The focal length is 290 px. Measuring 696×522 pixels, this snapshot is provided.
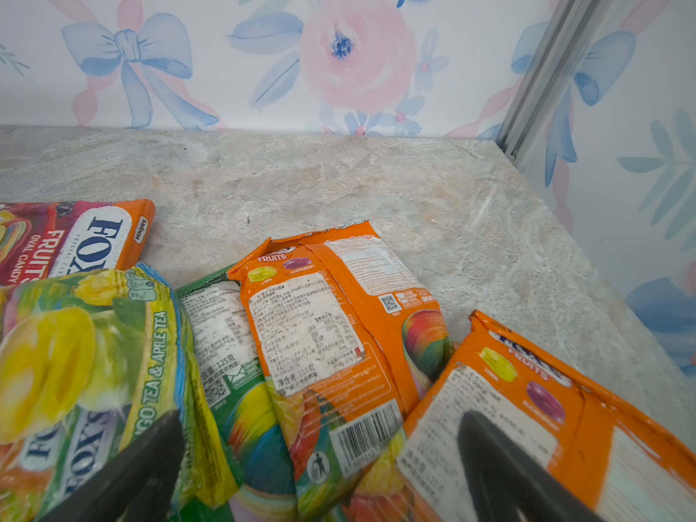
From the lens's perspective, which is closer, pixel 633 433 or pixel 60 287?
pixel 60 287

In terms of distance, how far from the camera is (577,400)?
0.16 metres

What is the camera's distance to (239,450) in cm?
12.6

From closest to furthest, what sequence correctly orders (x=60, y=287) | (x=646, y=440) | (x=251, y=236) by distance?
1. (x=60, y=287)
2. (x=646, y=440)
3. (x=251, y=236)

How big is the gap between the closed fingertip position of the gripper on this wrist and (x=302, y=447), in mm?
47

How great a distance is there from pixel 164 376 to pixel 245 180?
0.746 ft

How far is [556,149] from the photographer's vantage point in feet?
1.32

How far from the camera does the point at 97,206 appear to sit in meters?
0.21

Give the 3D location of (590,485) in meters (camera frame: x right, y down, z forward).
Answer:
(0.101, 0.088, 0.133)

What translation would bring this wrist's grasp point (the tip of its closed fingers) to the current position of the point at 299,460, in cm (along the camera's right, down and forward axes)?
(-1.2, 3.2, 3.4)

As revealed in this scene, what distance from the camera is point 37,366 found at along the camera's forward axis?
99mm

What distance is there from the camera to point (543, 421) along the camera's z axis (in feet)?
0.48

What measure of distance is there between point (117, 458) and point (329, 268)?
0.460 ft

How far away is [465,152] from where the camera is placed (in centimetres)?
39.2

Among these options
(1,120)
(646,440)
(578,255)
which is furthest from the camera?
(1,120)

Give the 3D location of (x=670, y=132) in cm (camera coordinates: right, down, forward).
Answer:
(28.1, -10.6, 28.6)

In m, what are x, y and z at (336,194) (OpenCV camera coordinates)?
(-0.014, -0.065, 0.306)

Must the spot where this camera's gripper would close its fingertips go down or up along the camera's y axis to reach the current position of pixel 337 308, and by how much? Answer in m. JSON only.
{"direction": "up", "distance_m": 0.025}

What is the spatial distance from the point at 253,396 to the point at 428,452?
0.278 feet

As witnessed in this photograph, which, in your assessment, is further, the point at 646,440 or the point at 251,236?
the point at 251,236

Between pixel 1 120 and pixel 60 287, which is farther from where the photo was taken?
pixel 1 120

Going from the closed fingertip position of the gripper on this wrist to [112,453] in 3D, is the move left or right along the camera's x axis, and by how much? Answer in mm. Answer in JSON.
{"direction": "left", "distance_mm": 70}

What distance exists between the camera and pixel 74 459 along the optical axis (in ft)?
0.29

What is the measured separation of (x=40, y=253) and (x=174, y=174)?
14.8 centimetres

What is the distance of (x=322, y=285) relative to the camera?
177 millimetres

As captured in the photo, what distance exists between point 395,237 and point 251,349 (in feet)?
0.54

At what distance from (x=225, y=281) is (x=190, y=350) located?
0.204 feet
